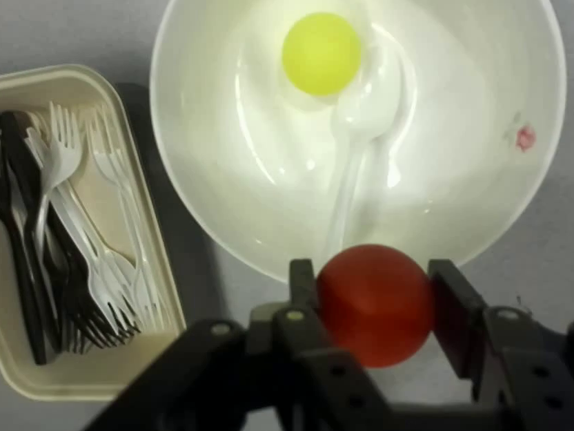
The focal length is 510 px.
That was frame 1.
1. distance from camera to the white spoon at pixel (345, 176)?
272 millimeters
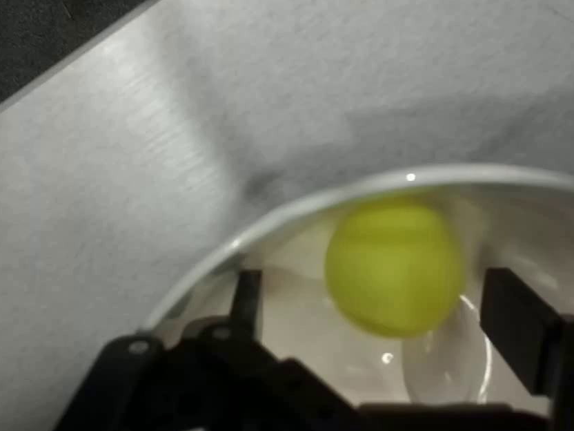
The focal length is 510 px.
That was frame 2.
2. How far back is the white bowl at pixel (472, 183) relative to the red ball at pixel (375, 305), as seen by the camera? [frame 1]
106 millimeters
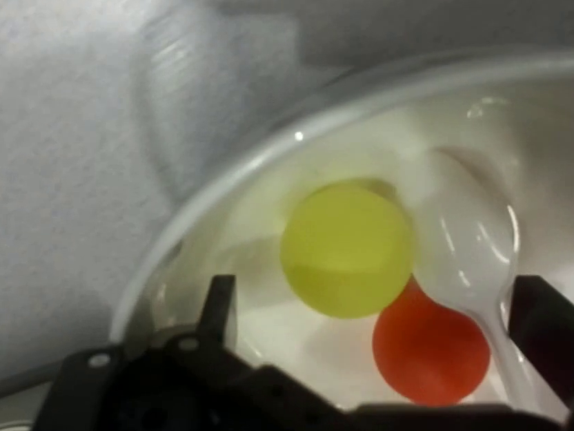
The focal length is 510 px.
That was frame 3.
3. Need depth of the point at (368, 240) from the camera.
152 millimeters
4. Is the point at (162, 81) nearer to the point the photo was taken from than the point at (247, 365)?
nope
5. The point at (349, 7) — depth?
147 millimeters
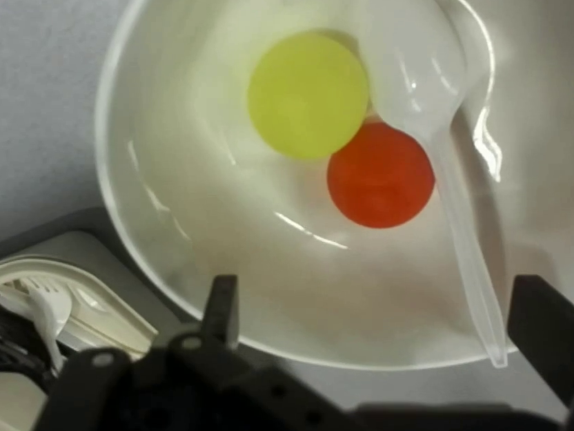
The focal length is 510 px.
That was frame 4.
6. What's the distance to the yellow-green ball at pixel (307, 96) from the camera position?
176 millimeters
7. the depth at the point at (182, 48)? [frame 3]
152 millimeters
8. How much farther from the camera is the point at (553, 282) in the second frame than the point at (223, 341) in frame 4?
65 millimeters
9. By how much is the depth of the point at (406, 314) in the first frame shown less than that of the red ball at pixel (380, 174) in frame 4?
28 millimeters
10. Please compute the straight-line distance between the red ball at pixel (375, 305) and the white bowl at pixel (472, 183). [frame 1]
132 millimeters
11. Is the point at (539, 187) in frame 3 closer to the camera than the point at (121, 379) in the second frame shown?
nope
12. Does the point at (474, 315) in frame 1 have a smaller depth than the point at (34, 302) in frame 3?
yep
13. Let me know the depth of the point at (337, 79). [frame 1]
255 millimeters
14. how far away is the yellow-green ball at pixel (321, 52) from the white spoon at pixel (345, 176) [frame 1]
64 millimeters
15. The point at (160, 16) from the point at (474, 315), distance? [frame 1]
244 millimeters
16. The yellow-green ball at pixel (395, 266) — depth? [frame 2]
163 millimeters
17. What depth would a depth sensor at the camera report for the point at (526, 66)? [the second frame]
172 millimeters
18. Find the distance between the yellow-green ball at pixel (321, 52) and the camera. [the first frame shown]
252 millimeters
